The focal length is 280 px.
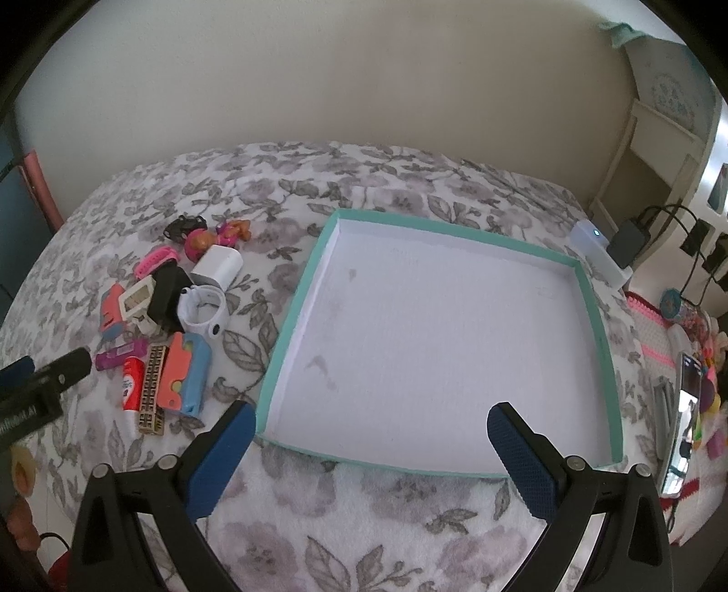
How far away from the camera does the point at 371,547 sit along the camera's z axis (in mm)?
146

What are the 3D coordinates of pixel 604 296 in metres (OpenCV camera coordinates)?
(0.314, -0.032, 0.277)

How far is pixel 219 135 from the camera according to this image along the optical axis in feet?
1.572

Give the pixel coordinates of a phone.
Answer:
(687,410)

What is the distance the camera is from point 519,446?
0.246 feet

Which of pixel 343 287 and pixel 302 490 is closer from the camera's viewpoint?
pixel 302 490

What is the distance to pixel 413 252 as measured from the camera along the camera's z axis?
0.289 m

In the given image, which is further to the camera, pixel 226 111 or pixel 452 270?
pixel 226 111

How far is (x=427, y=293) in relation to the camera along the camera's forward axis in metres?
0.260

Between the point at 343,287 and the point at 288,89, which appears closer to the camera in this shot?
the point at 343,287

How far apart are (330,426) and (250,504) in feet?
0.288

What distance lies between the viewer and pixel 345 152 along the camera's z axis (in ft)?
1.418

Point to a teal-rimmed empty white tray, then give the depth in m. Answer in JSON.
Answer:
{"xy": [596, 319], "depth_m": 0.224}

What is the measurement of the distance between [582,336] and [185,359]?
38.8 centimetres

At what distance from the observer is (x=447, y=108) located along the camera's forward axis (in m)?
0.401

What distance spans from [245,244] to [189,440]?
0.222 meters

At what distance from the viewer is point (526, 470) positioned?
0.069 meters

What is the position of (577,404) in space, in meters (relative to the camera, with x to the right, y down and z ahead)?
(0.194, 0.078, 0.199)

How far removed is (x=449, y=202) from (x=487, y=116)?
26.8 centimetres
